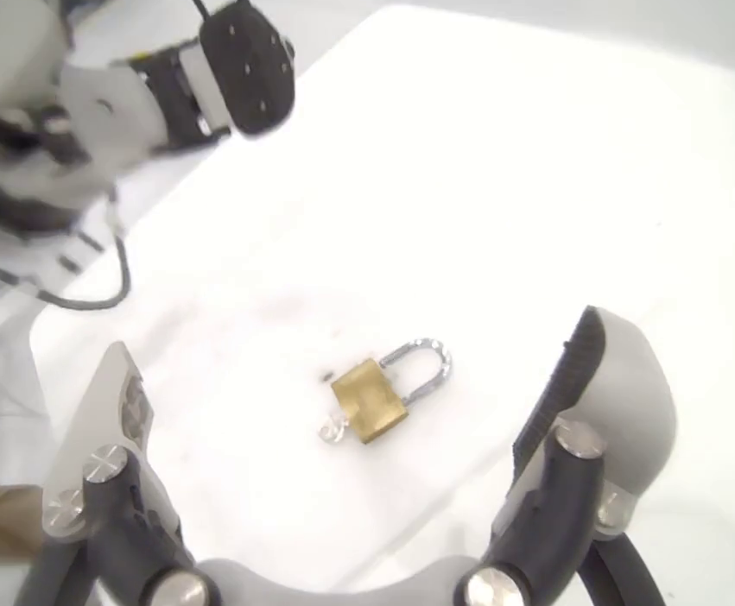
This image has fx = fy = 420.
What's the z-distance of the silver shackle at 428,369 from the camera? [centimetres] Depth: 26.7 centimetres.
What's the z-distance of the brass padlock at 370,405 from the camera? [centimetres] Depth: 25.5 centimetres.
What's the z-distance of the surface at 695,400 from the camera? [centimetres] Depth: 20.9 centimetres.
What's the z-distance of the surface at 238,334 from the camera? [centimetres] Depth: 33.7 centimetres.
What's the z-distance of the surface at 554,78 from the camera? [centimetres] Depth: 36.2 centimetres.
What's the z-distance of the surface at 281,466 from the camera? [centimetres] Depth: 26.7 centimetres.
